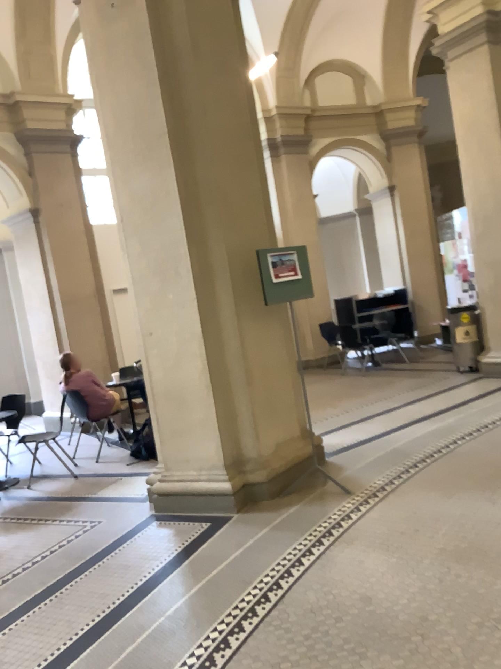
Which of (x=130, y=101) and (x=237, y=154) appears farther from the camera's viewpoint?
(x=237, y=154)

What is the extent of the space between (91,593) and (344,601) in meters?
1.42

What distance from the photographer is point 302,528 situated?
3531 mm

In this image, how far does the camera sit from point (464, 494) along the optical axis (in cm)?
362

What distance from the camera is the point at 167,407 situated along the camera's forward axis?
4191 millimetres

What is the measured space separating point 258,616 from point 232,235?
259 centimetres

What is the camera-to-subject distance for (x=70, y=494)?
4926mm

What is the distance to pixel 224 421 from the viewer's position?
4.19 metres

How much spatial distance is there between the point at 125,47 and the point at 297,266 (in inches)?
77.4

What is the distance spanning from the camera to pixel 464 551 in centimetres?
292

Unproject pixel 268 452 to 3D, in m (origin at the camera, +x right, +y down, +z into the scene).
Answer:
(0.13, 0.92, 4.31)

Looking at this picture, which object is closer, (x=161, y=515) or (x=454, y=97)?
(x=454, y=97)

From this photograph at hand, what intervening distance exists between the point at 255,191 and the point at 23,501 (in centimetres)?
328

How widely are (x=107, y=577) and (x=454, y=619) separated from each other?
6.35ft

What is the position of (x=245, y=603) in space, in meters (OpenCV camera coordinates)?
(-0.03, 1.33, 2.75)

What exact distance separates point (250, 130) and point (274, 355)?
1789mm

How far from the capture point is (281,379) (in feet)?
14.5

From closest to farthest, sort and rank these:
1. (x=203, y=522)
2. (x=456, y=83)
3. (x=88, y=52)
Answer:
(x=456, y=83) < (x=203, y=522) < (x=88, y=52)

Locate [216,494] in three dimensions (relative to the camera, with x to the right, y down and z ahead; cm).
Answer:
(-25, 116, 405)

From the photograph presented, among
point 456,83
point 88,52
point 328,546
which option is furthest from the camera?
point 88,52

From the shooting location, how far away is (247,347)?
426 cm

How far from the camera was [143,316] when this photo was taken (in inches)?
166

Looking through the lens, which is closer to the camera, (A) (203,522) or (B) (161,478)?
(A) (203,522)
